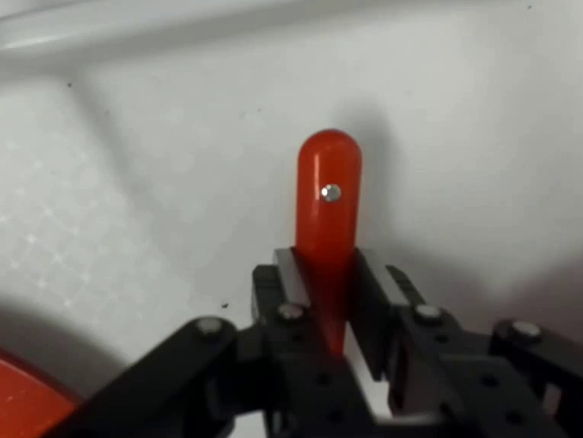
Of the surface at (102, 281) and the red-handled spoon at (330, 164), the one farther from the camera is the surface at (102, 281).
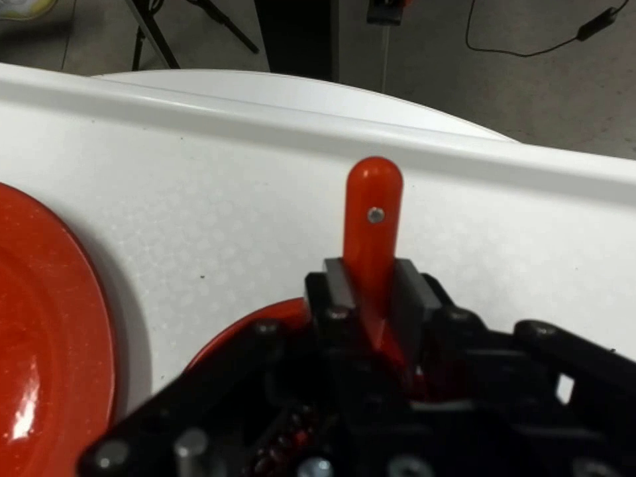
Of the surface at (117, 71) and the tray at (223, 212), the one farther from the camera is the surface at (117, 71).
